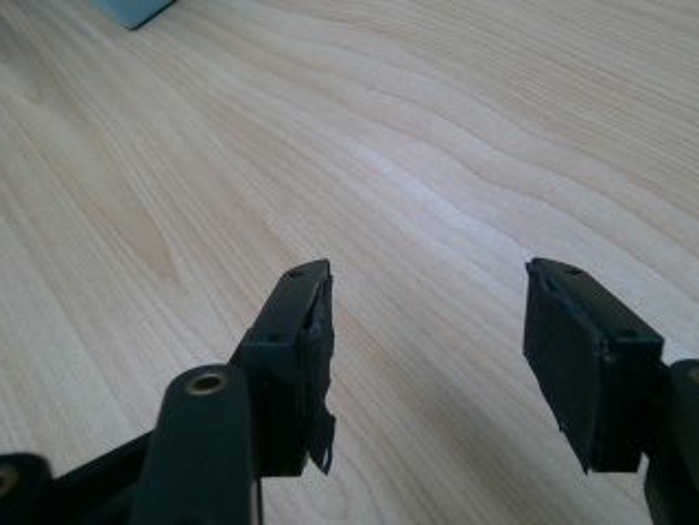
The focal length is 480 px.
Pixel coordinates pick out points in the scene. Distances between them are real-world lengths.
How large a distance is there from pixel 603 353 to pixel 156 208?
0.180m

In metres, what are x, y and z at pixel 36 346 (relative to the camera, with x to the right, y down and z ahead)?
(-0.113, 0.031, 0.181)

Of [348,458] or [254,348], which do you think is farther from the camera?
[348,458]

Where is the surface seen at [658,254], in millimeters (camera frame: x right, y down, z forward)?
(100, -2, 145)

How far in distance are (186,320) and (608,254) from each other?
14.6 cm

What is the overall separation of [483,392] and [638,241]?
0.238ft

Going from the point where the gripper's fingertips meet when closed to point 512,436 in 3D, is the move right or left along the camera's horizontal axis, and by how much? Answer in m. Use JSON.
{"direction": "right", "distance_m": 0.028}

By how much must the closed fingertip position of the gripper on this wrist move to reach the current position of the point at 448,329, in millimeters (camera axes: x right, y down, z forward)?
(13, 13, 38)

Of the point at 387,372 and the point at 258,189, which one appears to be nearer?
the point at 387,372

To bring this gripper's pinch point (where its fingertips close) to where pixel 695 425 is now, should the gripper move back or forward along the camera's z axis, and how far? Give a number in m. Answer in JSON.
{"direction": "back", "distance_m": 0.056}

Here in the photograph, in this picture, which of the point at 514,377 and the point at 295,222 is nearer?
the point at 514,377

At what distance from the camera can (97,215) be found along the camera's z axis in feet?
0.674

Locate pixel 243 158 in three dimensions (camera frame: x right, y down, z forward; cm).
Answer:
(-4.4, -4.3, 20.2)

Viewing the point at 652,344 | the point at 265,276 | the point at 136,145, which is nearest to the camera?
the point at 652,344

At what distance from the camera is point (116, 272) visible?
7.44 inches

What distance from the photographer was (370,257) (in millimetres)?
168

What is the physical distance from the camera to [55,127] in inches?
9.37

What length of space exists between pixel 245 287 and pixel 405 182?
70mm

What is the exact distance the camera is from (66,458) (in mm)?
159

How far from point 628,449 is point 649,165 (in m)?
0.127

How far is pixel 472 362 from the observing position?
0.469 ft

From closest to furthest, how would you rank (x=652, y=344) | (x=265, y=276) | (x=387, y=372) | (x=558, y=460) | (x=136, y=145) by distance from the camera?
(x=652, y=344) → (x=558, y=460) → (x=387, y=372) → (x=265, y=276) → (x=136, y=145)

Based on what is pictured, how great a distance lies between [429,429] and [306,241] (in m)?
0.079

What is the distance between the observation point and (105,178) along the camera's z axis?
0.214m

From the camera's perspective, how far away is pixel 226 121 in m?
0.215

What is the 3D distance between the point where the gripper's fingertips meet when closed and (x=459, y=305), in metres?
0.045

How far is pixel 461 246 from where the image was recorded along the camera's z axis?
0.531 feet
